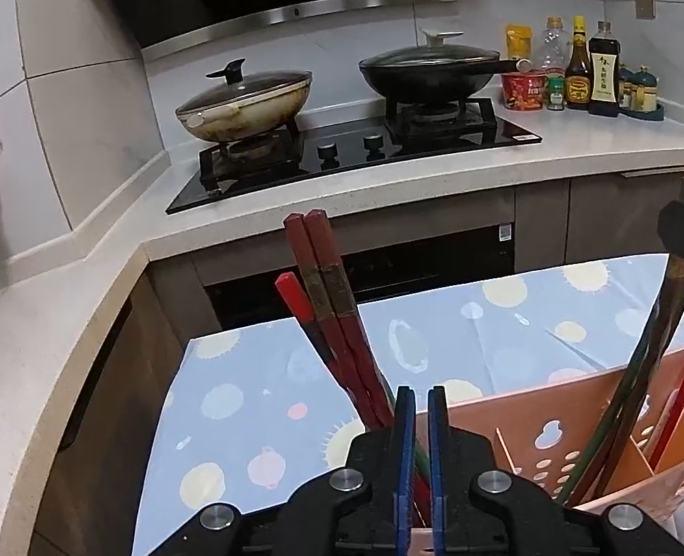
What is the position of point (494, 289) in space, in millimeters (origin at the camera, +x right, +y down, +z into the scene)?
(173, 13, 457)

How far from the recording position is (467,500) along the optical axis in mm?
72

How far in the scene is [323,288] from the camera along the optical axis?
0.154 meters

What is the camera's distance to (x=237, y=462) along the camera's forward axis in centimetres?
33.9

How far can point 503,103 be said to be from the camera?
1097 millimetres

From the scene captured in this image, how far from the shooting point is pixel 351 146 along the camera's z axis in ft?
2.908

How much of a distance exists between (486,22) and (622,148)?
62.8 cm

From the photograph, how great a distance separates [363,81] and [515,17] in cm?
50.9

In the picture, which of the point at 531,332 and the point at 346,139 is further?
the point at 346,139

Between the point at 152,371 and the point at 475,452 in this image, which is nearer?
the point at 475,452

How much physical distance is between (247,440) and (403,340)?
18.4cm

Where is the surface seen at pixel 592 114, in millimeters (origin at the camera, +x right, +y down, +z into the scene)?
(650, -452, 924)

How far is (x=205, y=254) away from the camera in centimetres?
71.7

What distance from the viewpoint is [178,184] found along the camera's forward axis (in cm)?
95.5

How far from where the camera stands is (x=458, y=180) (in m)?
0.674

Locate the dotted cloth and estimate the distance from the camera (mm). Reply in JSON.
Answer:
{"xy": [284, 364], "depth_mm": 432}

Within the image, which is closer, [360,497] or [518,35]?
[360,497]

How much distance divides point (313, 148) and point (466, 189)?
0.404m
